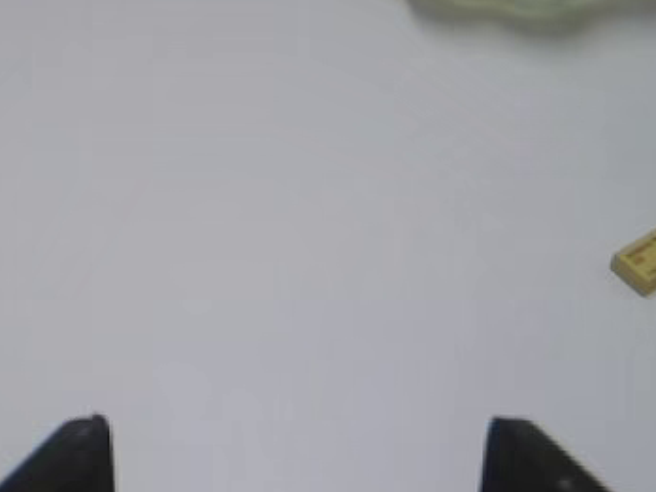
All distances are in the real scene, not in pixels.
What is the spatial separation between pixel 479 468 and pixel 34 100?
0.323 m

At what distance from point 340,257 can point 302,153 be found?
0.248 feet

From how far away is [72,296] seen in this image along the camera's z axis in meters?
0.433

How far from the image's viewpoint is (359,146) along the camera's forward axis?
0.503 m

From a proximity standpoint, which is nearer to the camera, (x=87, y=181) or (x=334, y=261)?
(x=334, y=261)

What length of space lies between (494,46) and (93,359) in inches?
11.99

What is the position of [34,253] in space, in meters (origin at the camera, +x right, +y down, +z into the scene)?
(-0.145, 0.004, 0.450)

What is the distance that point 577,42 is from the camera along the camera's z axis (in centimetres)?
56.3

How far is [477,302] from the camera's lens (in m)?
0.434

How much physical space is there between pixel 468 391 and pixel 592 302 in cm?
7.8

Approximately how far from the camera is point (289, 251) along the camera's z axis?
0.453 meters

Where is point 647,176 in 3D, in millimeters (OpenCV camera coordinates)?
(163, -36, 489)

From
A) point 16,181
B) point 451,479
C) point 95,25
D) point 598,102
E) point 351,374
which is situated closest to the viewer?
point 451,479

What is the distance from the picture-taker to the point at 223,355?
0.412 m

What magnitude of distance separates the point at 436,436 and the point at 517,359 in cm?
5.4

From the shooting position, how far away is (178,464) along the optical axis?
1.239 ft

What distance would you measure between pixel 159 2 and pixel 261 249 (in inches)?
8.73

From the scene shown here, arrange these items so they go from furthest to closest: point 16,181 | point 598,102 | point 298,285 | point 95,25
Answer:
point 95,25
point 598,102
point 16,181
point 298,285

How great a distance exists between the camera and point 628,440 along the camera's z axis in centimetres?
38.9

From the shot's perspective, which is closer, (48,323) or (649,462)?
(649,462)

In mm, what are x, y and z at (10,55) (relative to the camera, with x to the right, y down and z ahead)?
(-193, -116, 553)

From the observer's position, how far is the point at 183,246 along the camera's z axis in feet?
1.492

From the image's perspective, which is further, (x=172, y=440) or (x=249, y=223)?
(x=249, y=223)
